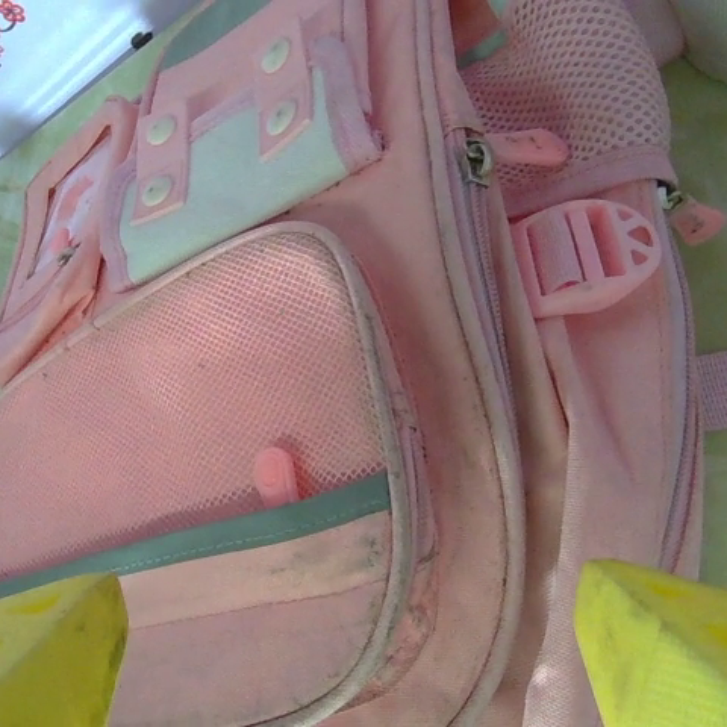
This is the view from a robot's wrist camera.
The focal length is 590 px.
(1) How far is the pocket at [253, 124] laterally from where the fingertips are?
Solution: Measured left/right from the fingertips, the pocket at [253, 124] sits 1.3 in to the left.
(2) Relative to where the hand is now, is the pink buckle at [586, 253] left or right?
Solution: With the gripper as reference, the pink buckle at [586, 253] sits to the right.
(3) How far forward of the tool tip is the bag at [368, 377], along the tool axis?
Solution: The along-axis distance from the fingertips to the bag at [368, 377] works out to 2.9 in.
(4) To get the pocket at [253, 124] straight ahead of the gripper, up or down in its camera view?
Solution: In this camera frame, the fingers aim at the pocket at [253, 124] once they move up.
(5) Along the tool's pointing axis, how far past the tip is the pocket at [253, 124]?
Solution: Along where the gripper points, the separation between its tips and the pocket at [253, 124] is 6.3 in.
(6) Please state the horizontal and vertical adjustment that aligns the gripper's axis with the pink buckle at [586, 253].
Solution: The in-plane displacement from the gripper axis to the pink buckle at [586, 253] amounts to 2.6 in to the right and 1.3 in up.
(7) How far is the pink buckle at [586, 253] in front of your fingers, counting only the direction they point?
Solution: Only counting the approach direction, the pink buckle at [586, 253] is forward of the fingertip plane by 3.5 in.
